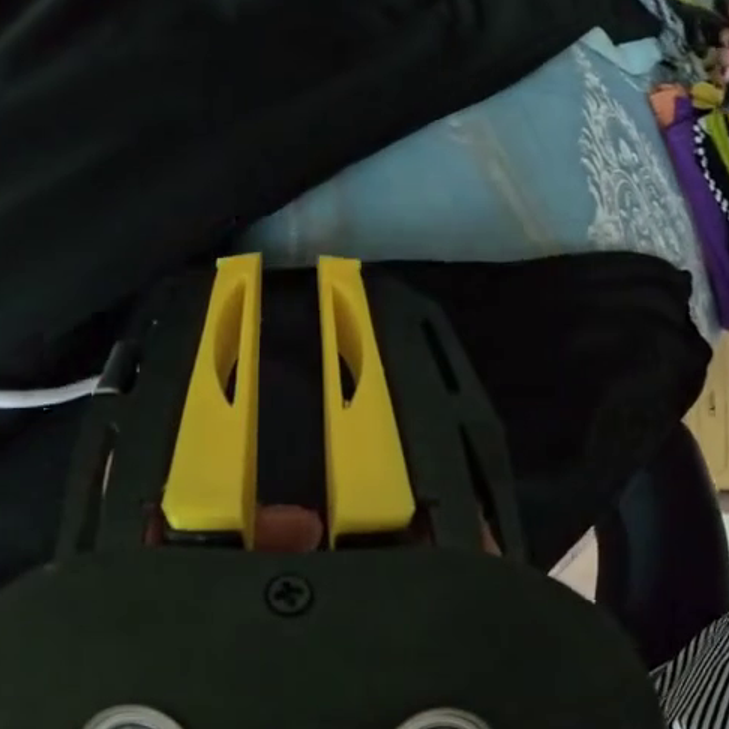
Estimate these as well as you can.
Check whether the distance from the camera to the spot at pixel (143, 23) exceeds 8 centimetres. yes
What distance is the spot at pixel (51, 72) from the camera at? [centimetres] The depth is 16.1 centimetres.
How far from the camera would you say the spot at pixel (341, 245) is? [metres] Approximately 0.271 metres.
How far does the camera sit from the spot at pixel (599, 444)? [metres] Approximately 0.399 metres.
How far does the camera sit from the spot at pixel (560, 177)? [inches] Somewhere near 16.2 inches.
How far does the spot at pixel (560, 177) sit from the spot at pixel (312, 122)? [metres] roughly 0.306 metres
